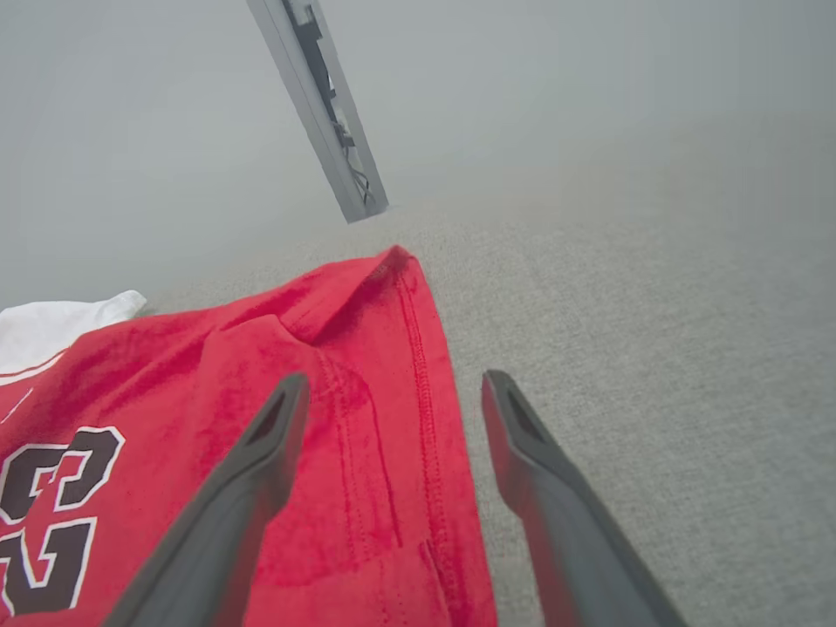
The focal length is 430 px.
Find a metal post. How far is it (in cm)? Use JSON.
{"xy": [322, 94], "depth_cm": 56.2}
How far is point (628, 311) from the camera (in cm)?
19.1
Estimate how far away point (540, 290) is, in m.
0.22
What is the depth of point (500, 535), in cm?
14.0
